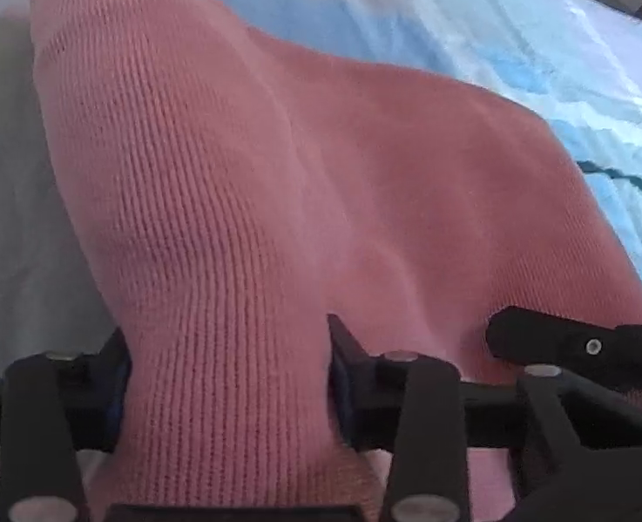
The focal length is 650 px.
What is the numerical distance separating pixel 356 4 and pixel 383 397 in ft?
1.048

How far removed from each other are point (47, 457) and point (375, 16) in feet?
1.169

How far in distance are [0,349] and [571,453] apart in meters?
0.156

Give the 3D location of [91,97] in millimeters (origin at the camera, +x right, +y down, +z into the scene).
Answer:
(-55, -39, 145)

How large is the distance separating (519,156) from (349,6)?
168 millimetres

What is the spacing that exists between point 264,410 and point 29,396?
0.134 feet

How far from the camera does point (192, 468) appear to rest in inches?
4.04

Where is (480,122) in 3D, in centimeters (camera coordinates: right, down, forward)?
(6.9, -5.8, 26.9)

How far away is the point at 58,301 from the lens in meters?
0.188

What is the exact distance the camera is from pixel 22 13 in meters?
0.246

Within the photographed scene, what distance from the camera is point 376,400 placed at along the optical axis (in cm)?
10.8

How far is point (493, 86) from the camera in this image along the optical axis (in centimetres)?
39.7

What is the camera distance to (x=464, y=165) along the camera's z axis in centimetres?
25.2

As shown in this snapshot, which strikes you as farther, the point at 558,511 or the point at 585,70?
the point at 585,70

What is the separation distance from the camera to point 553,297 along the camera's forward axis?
0.222 metres

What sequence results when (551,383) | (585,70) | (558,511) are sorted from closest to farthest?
(558,511)
(551,383)
(585,70)

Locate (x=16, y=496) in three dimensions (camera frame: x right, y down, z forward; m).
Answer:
(-0.032, 0.027, 0.063)

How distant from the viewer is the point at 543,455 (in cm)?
8.3

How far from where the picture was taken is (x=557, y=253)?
0.233 metres

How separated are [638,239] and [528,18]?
0.217 meters

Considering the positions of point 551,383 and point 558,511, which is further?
point 551,383

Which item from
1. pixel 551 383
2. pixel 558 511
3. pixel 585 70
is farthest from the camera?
pixel 585 70
